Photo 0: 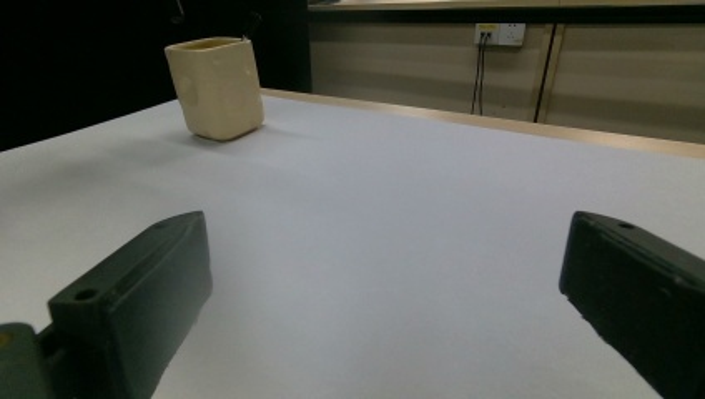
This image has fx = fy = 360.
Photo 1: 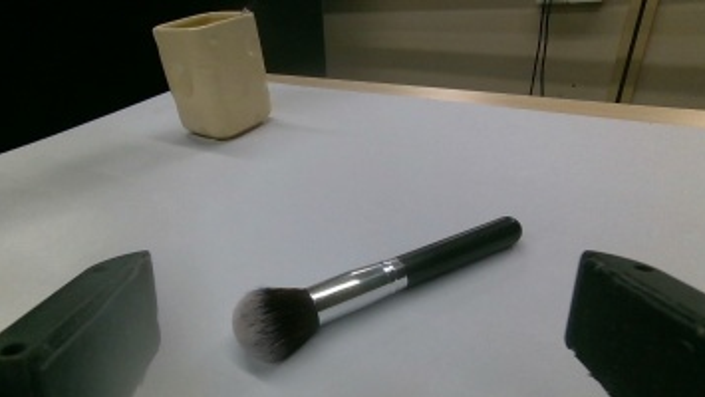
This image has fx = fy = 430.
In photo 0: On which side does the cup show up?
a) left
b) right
a

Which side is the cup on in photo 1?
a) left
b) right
a

